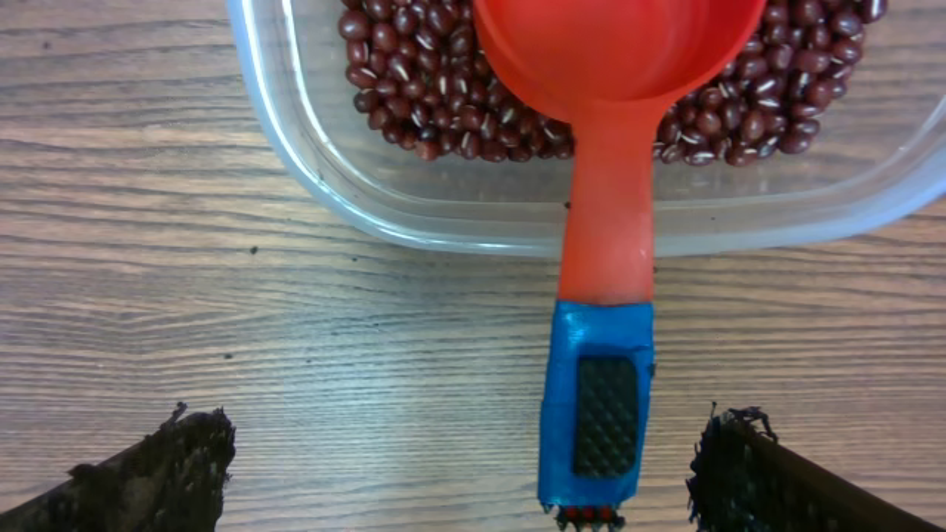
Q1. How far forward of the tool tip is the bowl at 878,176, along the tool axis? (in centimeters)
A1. ~3.5 centimeters

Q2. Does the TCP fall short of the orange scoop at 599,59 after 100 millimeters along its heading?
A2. no

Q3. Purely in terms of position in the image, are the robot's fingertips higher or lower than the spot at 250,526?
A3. higher

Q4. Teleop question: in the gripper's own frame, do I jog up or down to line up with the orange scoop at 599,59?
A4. up

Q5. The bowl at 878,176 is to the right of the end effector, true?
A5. yes

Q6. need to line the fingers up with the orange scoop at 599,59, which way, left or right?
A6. right

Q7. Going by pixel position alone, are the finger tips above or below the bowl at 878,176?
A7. below

